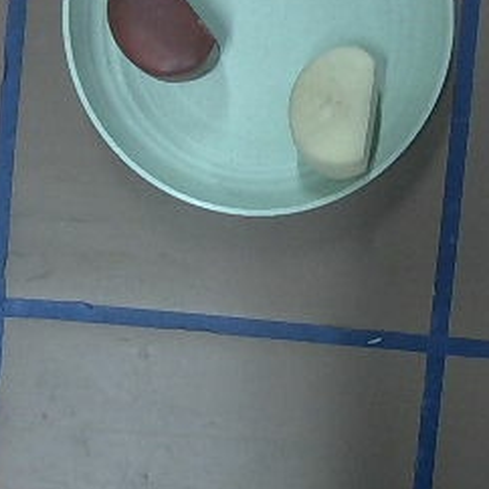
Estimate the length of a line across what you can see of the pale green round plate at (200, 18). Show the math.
Physical span ≈ 19.6 cm
Opposite edges: (63, 18), (451, 18)
Span in the image = 451 − 63 = 388 px
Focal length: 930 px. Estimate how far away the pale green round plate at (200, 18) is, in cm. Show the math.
Depth = focal length × physical span ÷ span in the image = 930 × 19.6 ÷ 388 = 47.0 cm
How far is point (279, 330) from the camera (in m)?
0.496
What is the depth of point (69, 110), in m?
0.493
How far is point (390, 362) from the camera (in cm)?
49.7
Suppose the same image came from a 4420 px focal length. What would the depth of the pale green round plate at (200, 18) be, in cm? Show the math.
Depth = focal length × physical span ÷ span in the image = 4420 × 19.6 ÷ 388 = 223.3 cm
